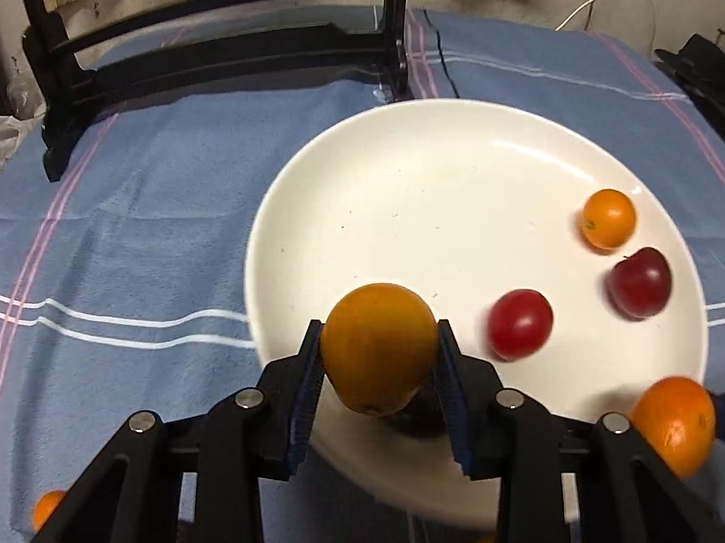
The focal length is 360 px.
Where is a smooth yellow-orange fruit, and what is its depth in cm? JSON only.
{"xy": [378, 336], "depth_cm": 9.5}
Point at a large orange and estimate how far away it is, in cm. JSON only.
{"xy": [662, 424], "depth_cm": 8.5}
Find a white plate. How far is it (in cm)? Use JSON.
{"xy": [456, 201], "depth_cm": 21.8}
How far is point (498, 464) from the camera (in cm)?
6.3
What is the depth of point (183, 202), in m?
0.22
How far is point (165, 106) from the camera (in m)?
0.29
